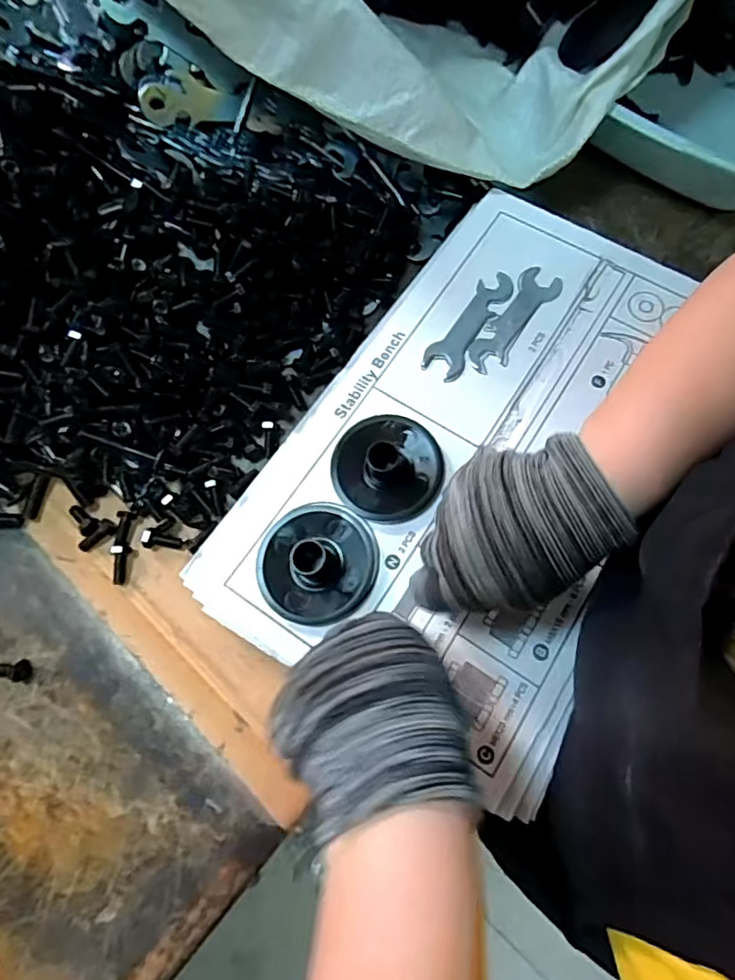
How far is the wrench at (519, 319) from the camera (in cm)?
41.0
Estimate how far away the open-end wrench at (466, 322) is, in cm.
40.4
